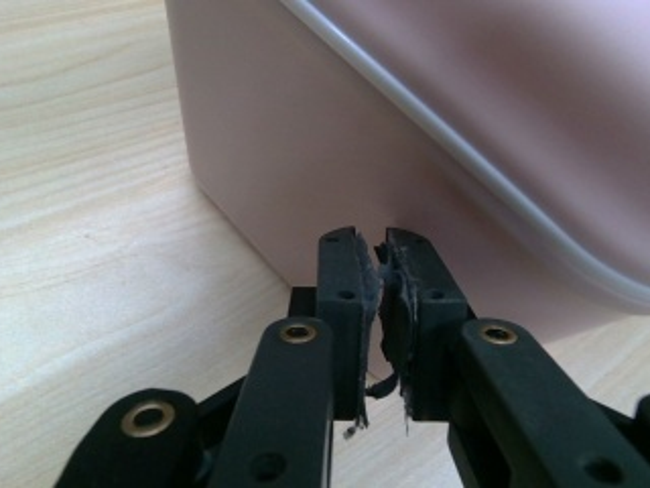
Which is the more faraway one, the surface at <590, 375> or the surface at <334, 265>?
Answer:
The surface at <590, 375>
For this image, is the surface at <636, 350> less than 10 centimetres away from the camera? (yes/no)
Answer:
No
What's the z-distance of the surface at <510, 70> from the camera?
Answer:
7.2 centimetres
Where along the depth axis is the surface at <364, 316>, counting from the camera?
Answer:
8.1 centimetres
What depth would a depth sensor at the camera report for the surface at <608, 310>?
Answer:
7.7 centimetres
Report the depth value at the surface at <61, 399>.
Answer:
16.0 centimetres
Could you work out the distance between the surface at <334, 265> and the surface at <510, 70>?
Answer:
4.8 centimetres
